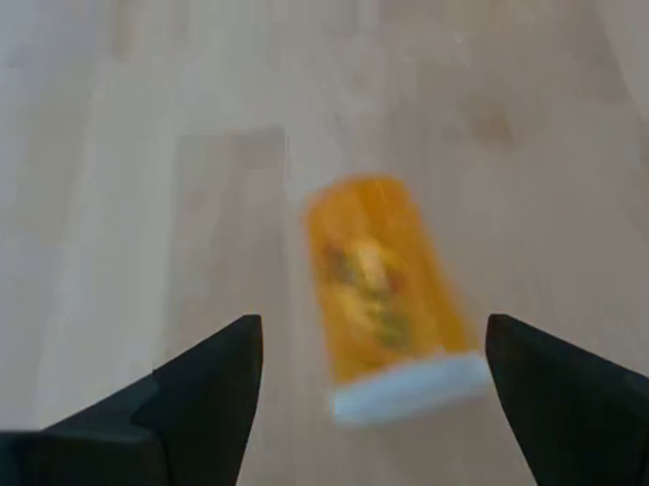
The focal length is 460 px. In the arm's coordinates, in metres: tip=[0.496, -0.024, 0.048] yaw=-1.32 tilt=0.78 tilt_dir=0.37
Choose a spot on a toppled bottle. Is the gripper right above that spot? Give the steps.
Toppled bottle: pixel (382, 295)
Going straight down, the gripper lands at: (379, 350)
Gap right in the picture ≈ 0.001 m
Gap up in the picture ≈ 0.016 m
Picture right, in the arm's axes = (cos(yaw), sin(yaw)) = (cos(-1.32), sin(-1.32)) = (0.248, -0.969)
Picture up, in the arm's axes = (-sin(yaw), cos(yaw)) = (0.969, 0.248)
Move = gap right × picture right + gap up × picture up = 0.001 × (0.248, -0.969) + 0.016 × (0.969, 0.248) = (0.016, 0.003) m
Goal = tip + move = (0.496, -0.024) + (0.016, 0.003) = (0.512, -0.021) m
Distance to move = √(0.016² + 0.003²) = 0.016 m
Lined up (within 0.02 m)? 0.016 < 0.02, so yes
